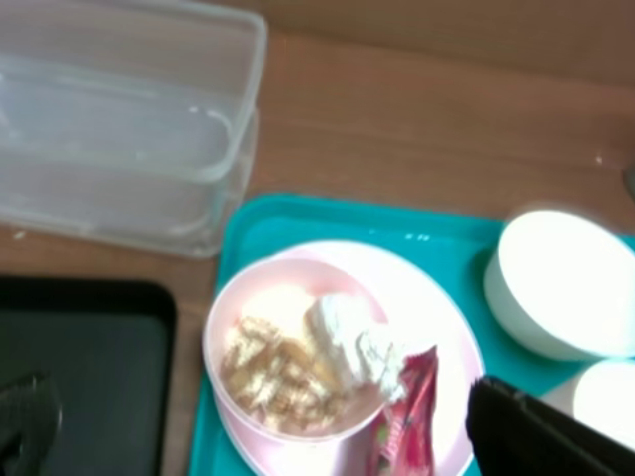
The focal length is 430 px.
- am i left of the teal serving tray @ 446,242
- Yep.
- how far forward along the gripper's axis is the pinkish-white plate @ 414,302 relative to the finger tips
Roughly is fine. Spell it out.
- Twenty-one centimetres.
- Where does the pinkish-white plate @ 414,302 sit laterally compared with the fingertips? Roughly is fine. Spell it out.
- Right twelve centimetres.
